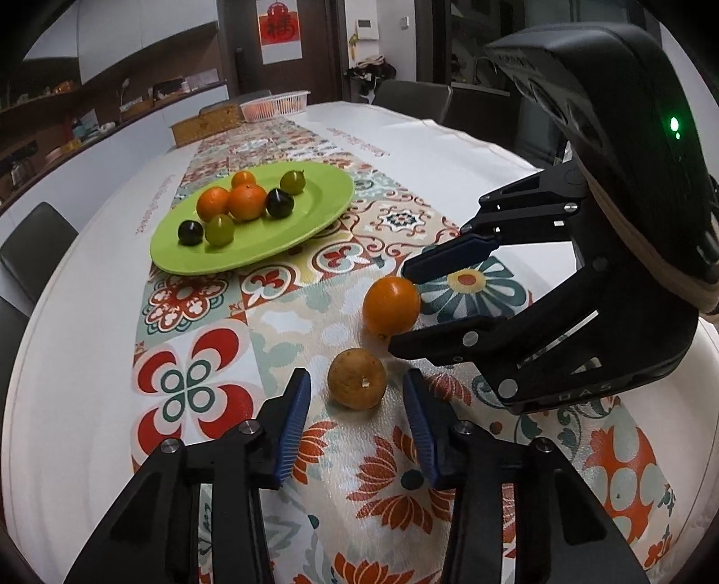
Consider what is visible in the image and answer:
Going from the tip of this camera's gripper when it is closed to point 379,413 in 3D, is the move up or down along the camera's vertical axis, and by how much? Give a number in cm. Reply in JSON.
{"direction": "down", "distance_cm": 1.8}

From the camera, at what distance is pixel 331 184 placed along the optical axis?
10.45 inches

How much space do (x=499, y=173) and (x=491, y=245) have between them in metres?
0.297

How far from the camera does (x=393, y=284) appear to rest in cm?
14.5

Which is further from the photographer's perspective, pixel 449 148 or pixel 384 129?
pixel 384 129

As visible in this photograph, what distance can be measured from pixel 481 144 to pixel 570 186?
0.451 metres

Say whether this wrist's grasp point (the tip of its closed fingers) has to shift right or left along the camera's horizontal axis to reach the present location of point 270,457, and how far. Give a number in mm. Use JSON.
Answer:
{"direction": "left", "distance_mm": 24}

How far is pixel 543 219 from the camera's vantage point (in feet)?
0.349

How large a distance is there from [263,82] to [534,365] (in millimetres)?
2506

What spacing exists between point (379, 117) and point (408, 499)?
2.591ft

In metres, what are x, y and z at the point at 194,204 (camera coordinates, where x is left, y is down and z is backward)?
(0.193, -0.121, -0.273)

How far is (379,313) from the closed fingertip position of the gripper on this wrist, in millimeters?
35

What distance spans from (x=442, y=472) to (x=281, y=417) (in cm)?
5.4

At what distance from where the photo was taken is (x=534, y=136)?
100.2 cm

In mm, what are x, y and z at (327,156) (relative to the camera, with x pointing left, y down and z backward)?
(45, -231, -384)

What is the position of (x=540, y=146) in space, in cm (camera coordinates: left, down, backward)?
(-94.6, -81.8, -101.1)

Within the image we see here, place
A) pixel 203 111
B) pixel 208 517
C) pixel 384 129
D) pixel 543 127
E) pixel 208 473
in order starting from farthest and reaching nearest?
pixel 543 127, pixel 203 111, pixel 384 129, pixel 208 517, pixel 208 473

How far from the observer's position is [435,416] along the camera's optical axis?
85 millimetres

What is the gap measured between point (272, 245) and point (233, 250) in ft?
0.132

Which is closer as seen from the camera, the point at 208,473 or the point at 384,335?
the point at 208,473

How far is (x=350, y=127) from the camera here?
21.18 inches

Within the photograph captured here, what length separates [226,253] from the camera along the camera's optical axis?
0.668 ft

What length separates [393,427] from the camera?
4.82 inches

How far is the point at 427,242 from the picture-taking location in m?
0.217

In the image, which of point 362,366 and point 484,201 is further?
point 484,201

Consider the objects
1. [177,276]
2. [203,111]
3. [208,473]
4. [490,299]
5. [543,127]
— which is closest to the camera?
[208,473]

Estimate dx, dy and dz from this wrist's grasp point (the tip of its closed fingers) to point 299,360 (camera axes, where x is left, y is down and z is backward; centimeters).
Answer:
(3.2, -0.4, -2.0)
